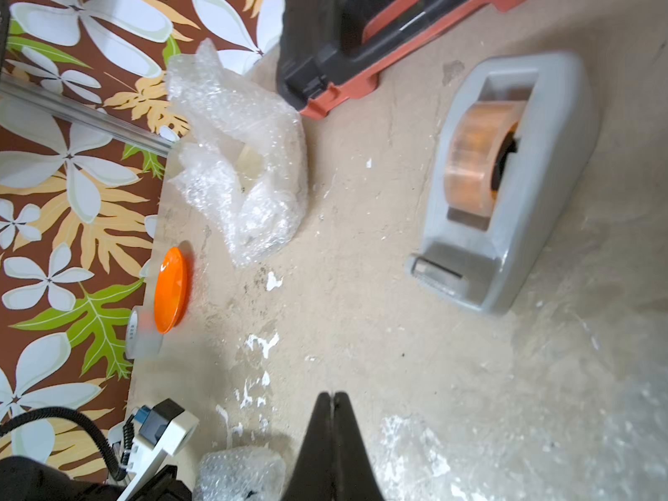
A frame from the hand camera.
<question>Guess how far the spot at x=174, y=476 is from the lens. Answer in m. Leave out the unit.</question>
<answer>0.325</answer>
<question>Is the spot at x=279, y=298 more remote from the camera than the spot at x=16, y=86? (Y/N)</question>
<answer>N</answer>
<question>Am I right that the spot at x=570, y=301 is closer to the camera than the spot at x=256, y=137, or not? (Y/N)</question>
<answer>Y</answer>
<question>checking depth order, the spot at x=568, y=101 or the spot at x=161, y=310 nearer the camera?</question>
<answer>spot at x=568, y=101</answer>
